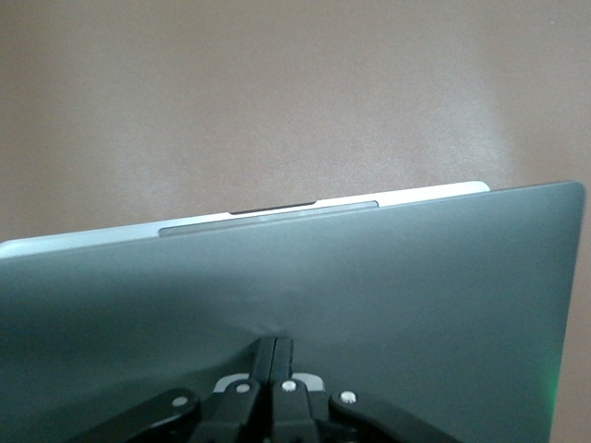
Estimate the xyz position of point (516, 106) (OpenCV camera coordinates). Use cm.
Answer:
(16.2, -8.8, 26.3)

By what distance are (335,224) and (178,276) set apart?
2.56 inches

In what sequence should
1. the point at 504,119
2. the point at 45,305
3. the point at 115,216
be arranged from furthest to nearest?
the point at 504,119
the point at 115,216
the point at 45,305

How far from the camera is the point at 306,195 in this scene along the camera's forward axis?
0.228 metres

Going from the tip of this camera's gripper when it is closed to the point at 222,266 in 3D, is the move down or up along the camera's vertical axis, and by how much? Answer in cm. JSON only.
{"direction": "up", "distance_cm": 4.6}

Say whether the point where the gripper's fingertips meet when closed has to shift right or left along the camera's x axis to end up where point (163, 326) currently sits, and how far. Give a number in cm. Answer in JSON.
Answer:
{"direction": "left", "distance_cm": 4.5}

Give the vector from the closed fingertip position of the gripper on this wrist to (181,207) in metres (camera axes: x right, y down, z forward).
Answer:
(-0.059, -0.073, 0.049)

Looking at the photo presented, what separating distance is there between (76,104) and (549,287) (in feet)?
0.862

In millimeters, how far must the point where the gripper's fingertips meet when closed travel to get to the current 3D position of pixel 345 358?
32

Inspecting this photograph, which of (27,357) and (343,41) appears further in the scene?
(343,41)

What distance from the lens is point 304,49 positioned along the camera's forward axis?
235 mm

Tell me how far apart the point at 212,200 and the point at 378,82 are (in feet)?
0.449

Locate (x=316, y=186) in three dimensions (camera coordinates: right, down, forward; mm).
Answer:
(11, -25, 229)

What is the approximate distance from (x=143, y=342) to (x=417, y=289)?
0.116 m

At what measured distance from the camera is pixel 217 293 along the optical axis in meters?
0.144

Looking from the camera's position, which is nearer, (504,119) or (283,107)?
(283,107)

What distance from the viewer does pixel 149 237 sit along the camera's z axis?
5.45 inches

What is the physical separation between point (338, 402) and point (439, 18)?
10.52 inches

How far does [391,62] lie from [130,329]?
0.228 m

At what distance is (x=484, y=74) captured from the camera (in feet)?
0.852

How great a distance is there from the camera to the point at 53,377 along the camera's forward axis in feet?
0.486

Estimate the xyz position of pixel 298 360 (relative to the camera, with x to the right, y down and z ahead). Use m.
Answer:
(0.000, 0.059, 0.156)

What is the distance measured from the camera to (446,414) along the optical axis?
167 mm

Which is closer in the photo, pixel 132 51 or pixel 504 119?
pixel 132 51

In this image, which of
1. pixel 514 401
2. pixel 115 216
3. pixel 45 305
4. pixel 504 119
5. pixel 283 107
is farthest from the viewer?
pixel 504 119

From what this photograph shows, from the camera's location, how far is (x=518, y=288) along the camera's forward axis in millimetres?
153

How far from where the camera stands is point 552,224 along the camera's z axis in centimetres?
14.6
